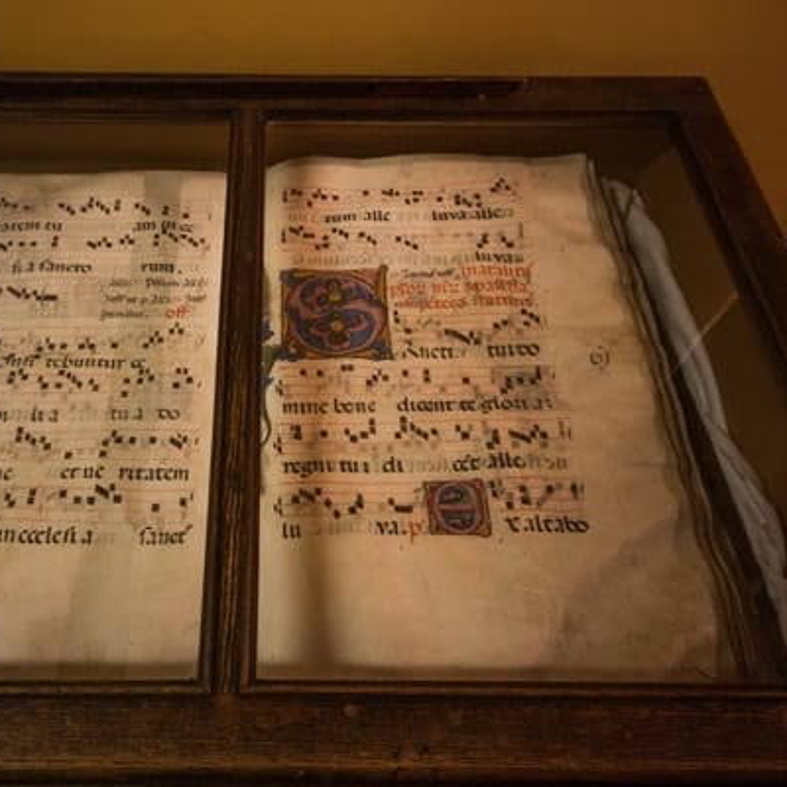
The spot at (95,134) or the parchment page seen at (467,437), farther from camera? spot at (95,134)
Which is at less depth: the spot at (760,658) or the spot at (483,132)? spot at (760,658)
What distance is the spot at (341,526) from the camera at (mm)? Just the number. 826
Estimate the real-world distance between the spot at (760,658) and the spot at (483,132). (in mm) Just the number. 547
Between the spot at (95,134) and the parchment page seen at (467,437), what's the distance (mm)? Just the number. 476
